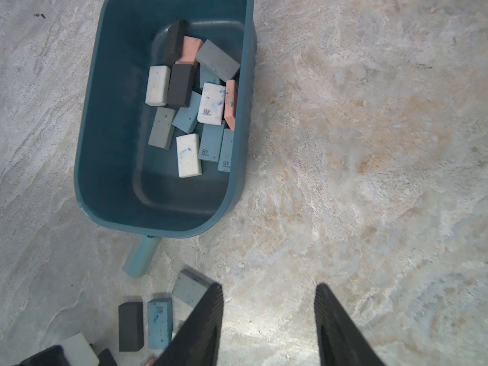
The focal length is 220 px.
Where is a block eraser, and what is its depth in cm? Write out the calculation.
Location: (214, 91)
Edges: (209, 124), (215, 84)
Span in the image = sqrt((215 - 209)^2 + (124 - 84)^2) = 40 px
Physical span ≈ 4.5 cm
Distance = focal length * physical span / span in the image = 220 * 4.5 / 40 = 24.8 cm
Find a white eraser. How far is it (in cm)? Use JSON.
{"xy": [188, 160], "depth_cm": 24.3}
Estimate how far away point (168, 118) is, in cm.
25.4
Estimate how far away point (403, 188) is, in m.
0.213
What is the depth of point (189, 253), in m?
0.246
